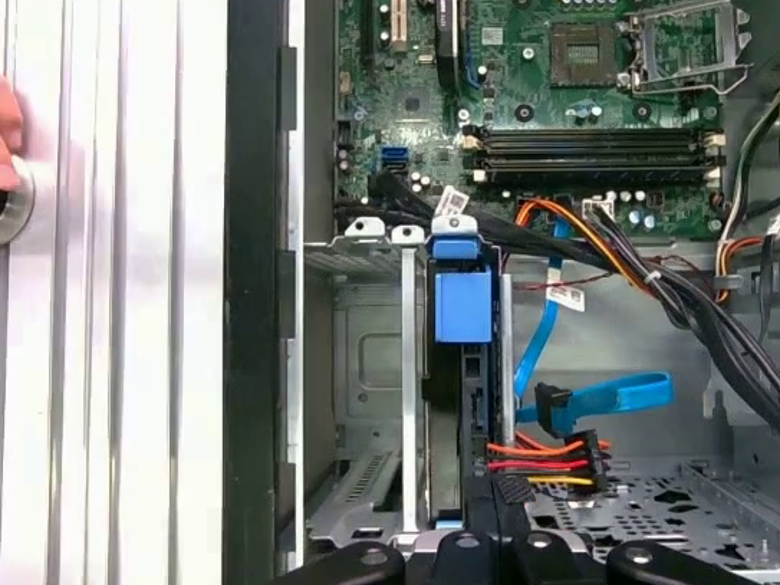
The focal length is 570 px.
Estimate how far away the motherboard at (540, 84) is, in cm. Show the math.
Actual size ≈ 23.9 cm
Endpoints: (338, 83), (722, 86)
Apparent size = √((722 − 338)² + (86 − 83)²) = 384 px
Depth = focal length × actual size / apparent size = 570 × 23.9 / 384 = 35.5 cm
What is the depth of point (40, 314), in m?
0.38
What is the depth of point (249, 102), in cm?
20.3
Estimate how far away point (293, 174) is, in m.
0.21
